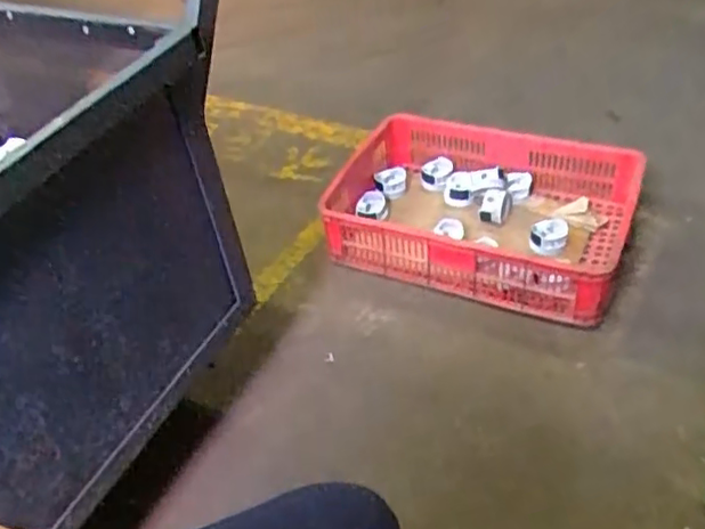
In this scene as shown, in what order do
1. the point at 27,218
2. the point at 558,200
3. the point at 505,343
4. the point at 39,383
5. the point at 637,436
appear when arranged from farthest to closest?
the point at 558,200, the point at 505,343, the point at 637,436, the point at 39,383, the point at 27,218

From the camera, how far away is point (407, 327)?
4.515 ft

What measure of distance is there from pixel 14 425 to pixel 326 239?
0.812 meters

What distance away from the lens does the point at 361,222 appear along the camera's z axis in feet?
4.722

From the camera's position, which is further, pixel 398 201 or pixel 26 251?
pixel 398 201

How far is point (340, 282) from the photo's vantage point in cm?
146.6

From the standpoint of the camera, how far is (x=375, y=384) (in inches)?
50.05

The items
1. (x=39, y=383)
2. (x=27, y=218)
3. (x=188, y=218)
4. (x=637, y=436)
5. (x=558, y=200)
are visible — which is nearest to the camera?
(x=27, y=218)

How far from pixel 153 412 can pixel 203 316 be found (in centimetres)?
15.7

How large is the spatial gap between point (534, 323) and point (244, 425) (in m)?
0.595

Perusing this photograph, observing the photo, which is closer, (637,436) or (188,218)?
(188,218)

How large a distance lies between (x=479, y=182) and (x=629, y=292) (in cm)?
41.0

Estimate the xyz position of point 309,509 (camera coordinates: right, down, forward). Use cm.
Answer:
(-3.5, 20.3, 56.7)

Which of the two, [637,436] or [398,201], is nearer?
[637,436]

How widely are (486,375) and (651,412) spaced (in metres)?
0.291

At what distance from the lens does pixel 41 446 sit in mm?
821

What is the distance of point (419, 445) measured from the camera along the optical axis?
115.1 cm

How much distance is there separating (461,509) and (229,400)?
480 mm

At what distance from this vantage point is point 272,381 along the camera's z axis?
1317 millimetres

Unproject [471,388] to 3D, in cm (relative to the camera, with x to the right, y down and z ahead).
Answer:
(21.7, 22.5, 124.6)

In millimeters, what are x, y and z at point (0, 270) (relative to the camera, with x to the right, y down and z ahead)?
(-331, 6, 644)

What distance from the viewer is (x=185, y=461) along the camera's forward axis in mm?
1239

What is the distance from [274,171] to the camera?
177.1 centimetres
